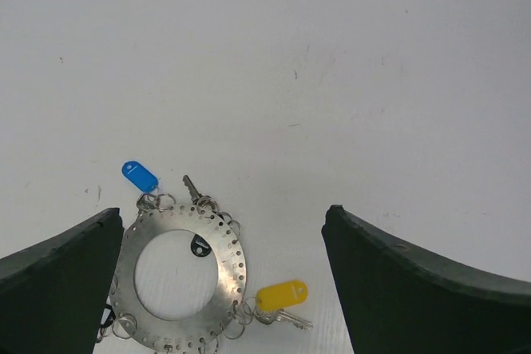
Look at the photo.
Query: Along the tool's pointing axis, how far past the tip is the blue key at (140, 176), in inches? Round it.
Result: 6in
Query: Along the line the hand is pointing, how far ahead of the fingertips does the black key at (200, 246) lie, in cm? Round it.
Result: 8cm
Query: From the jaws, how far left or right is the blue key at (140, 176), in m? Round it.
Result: 0.09m left
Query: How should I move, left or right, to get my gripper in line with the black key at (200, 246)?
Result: Left
